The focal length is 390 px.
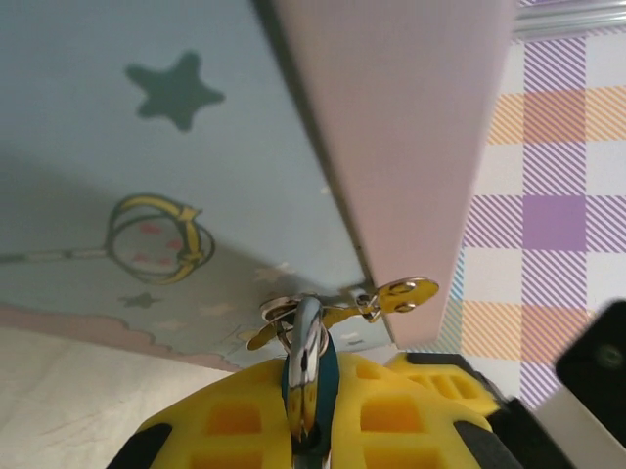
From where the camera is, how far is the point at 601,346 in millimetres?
149

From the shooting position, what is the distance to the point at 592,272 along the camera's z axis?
578 mm

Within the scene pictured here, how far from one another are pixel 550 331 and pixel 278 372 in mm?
642

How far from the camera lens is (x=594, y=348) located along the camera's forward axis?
150 mm

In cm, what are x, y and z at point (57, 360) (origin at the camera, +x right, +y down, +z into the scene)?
(-7.7, 3.9, 11.8)

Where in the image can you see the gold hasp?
[397, 293]

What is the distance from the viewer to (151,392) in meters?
0.159

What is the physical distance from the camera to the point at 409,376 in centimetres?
13.9

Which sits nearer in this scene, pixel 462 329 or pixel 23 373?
pixel 23 373

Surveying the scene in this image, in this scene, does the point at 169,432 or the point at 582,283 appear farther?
the point at 582,283

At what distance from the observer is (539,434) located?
0.145 meters

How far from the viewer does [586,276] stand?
0.579 metres

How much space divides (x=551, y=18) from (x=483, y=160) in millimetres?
247

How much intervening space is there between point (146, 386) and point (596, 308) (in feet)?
2.133

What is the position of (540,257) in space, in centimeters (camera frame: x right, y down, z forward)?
(36.8, 3.4, 60.1)

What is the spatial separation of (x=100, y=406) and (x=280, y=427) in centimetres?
10.1

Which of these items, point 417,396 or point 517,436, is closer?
point 417,396

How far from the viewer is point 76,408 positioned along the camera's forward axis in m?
0.125
